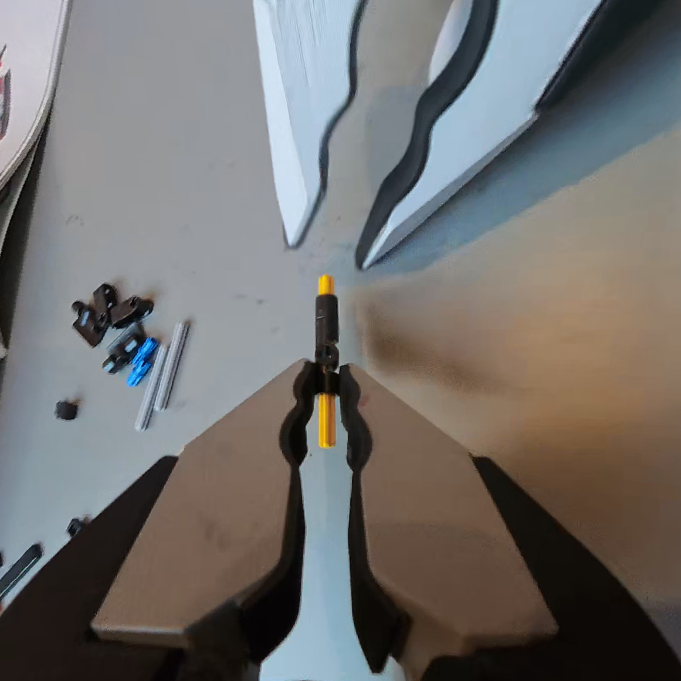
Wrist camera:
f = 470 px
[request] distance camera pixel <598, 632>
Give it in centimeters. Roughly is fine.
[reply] 6 cm
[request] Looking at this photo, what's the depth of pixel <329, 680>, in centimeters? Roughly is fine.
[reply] 14 cm
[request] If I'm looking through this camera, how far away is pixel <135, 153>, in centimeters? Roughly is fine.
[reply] 25 cm
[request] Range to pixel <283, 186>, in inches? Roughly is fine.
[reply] 6 in
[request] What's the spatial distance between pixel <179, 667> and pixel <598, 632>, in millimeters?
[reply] 56 mm
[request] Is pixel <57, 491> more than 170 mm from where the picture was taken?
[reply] yes
